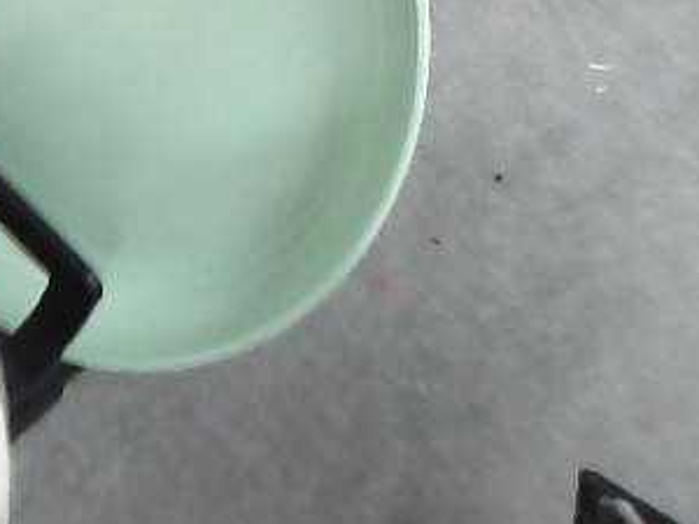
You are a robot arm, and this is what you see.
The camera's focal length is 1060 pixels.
Which is the more faraway one, pixel x=350, y=499 or pixel x=406, y=47?
Answer:
Pixel x=350, y=499
Calculate the distance from pixel x=350, y=499 to pixel x=404, y=490.
Answer:
About 2.3 centimetres
does pixel x=271, y=24 sit closer to the lens than pixel x=404, y=490 does
Write 1 for yes and 0 for no.
Answer:
1
distance from camera to pixel x=287, y=469?
Answer:
About 39.1 centimetres
Where along the depth axis is pixel x=453, y=476, counting from the camera?
Answer:
About 42.0 centimetres
What's the range from the camera to pixel x=257, y=1?
Answer:
About 32.6 centimetres
Not the pixel distance, the real one: how far is pixel x=453, y=476 from pixel x=271, y=24?
Answer:
About 19.3 centimetres
